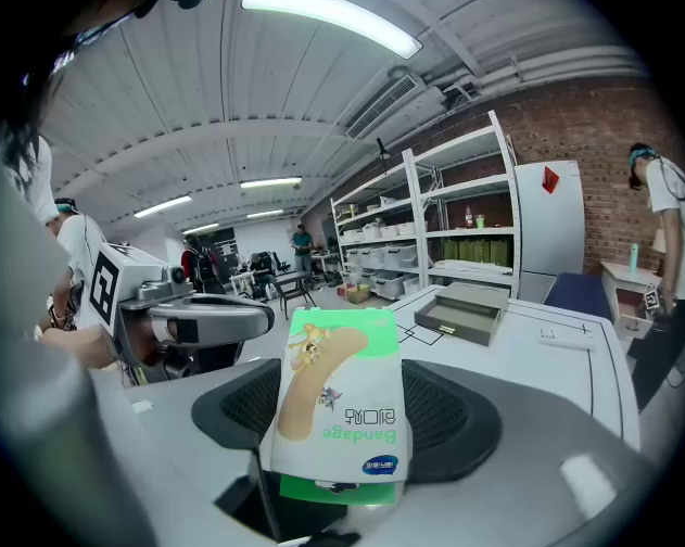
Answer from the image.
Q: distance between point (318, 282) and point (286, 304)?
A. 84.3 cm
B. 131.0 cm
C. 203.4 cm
C. 203.4 cm
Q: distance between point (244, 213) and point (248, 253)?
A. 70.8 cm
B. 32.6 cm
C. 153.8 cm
C. 153.8 cm
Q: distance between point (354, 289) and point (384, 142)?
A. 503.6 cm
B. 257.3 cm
B. 257.3 cm
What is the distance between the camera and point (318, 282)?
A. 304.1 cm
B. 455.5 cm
B. 455.5 cm
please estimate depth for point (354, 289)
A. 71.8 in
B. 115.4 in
B. 115.4 in
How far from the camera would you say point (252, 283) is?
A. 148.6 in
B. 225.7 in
A. 148.6 in
